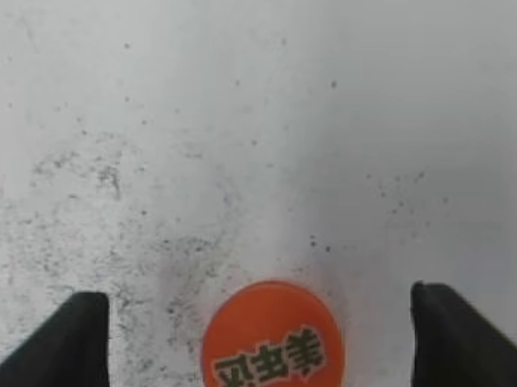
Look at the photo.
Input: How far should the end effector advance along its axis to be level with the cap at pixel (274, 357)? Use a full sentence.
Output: Ignoring sideways offset, the cap at pixel (274, 357) is ahead of the fingertips along the gripper's axis by 0.7 inches.
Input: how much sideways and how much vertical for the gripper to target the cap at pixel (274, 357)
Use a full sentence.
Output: Centering the claw on the cap at pixel (274, 357) means moving it 0.1 inches right and 0.6 inches down.
